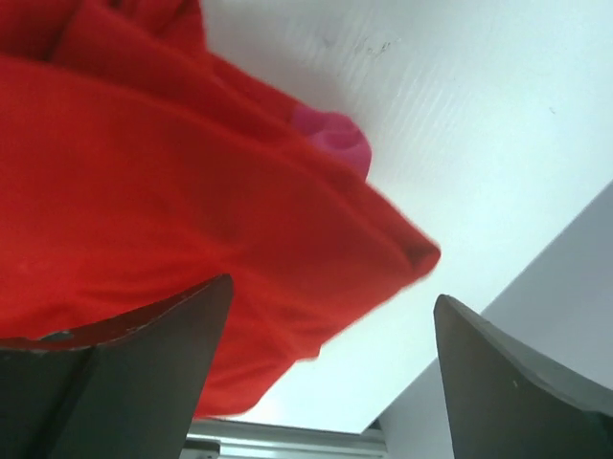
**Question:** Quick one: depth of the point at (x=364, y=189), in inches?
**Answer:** 6.2 in

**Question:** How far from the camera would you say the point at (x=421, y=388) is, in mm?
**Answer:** 423 mm

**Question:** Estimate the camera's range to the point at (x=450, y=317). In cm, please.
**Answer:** 12.1 cm

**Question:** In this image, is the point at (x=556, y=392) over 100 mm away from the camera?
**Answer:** nope

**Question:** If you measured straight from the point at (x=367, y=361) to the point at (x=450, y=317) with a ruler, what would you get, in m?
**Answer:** 0.262 m

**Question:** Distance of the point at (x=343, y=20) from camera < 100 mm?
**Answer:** nope

